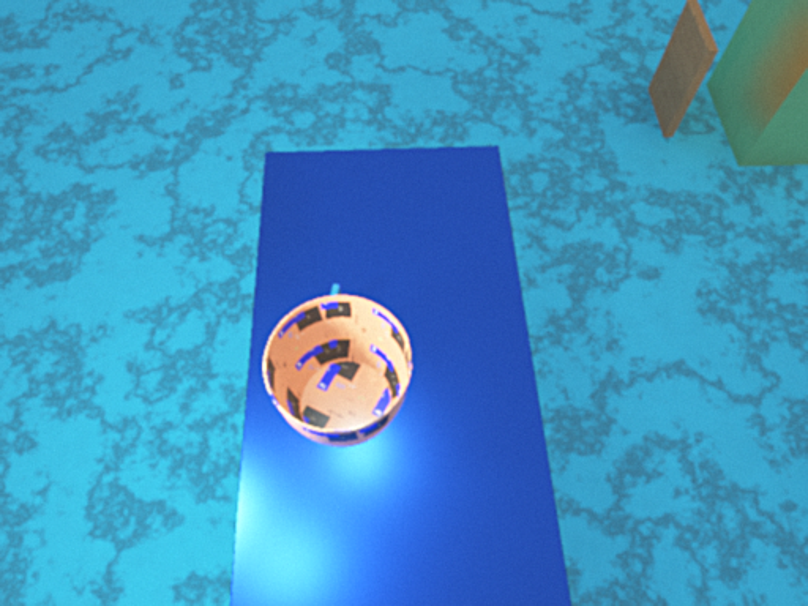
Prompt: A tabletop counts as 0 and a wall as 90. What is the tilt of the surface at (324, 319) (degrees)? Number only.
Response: 84

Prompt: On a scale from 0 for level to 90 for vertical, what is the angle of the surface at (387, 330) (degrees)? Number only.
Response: 85

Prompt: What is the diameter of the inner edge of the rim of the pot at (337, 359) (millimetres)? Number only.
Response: 232

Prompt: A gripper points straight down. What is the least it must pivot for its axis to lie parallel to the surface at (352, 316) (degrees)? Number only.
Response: 6

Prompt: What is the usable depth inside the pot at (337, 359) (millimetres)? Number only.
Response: 191

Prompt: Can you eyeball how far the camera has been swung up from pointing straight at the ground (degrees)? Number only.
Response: 29

